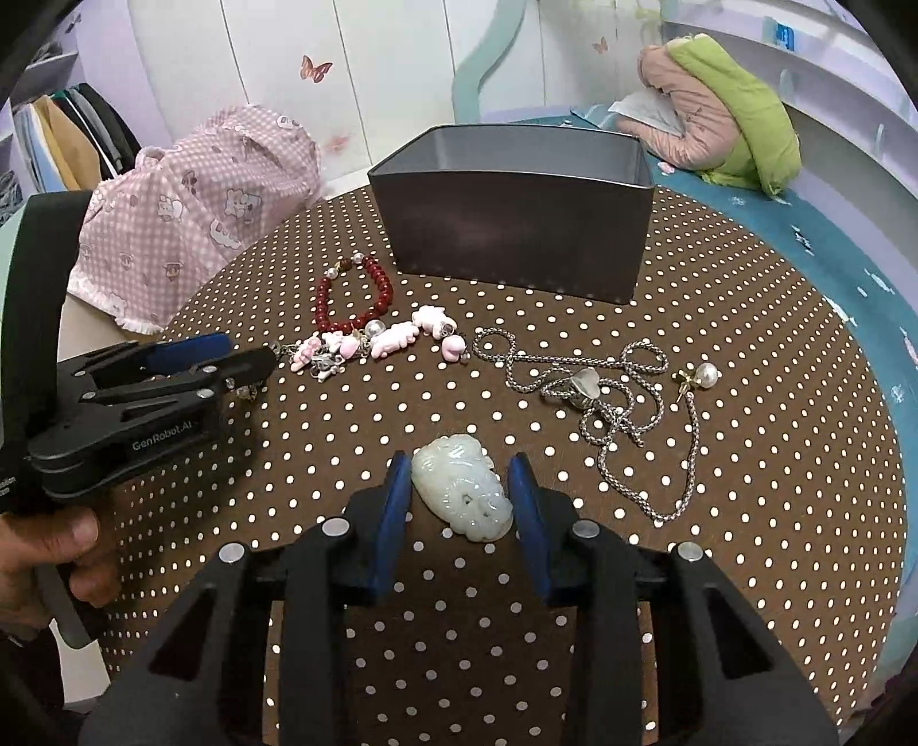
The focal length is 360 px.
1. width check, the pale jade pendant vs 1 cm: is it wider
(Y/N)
Y
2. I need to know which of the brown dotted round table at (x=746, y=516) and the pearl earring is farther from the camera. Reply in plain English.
The pearl earring, it's more distant.
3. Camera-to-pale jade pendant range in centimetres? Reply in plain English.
Around 11.6 cm.
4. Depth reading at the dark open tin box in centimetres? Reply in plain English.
16.1 cm from the camera.
